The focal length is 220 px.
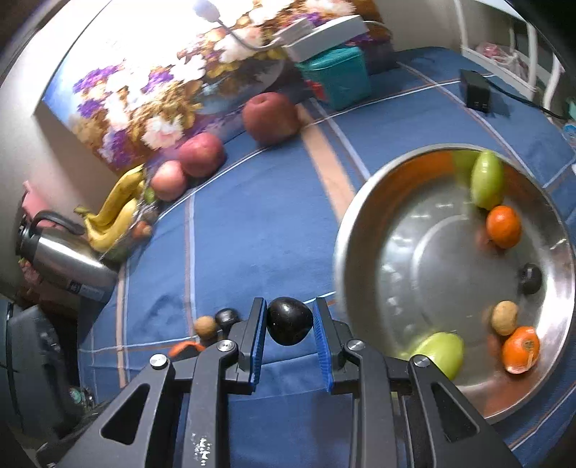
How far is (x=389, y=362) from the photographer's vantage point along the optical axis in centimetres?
7.2

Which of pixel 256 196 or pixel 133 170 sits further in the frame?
pixel 133 170

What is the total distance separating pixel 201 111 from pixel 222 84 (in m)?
0.059

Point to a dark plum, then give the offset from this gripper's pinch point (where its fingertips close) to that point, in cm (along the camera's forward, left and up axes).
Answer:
(288, 320), offset (-1.6, 0.0, -0.2)

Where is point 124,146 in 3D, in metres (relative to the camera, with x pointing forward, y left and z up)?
(0.306, 0.312, 0.194)

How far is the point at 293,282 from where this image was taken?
201mm

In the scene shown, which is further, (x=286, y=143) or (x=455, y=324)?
(x=286, y=143)

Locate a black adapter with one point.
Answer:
(475, 94)

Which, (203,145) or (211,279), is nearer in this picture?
(211,279)

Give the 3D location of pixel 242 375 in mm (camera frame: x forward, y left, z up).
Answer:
(67, 16, -45)

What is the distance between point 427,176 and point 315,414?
23.2cm

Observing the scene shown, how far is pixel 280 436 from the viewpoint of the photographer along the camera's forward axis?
147mm

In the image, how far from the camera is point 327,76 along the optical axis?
8.64 inches

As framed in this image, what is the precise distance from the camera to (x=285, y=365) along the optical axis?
17.4 centimetres

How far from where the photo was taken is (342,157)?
0.754ft

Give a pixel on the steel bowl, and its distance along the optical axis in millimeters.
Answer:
[364, 230], 169 millimeters

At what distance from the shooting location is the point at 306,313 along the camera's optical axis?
0.383 feet

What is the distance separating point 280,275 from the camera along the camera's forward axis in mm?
209

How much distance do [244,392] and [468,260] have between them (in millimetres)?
187

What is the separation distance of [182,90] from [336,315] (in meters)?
0.387
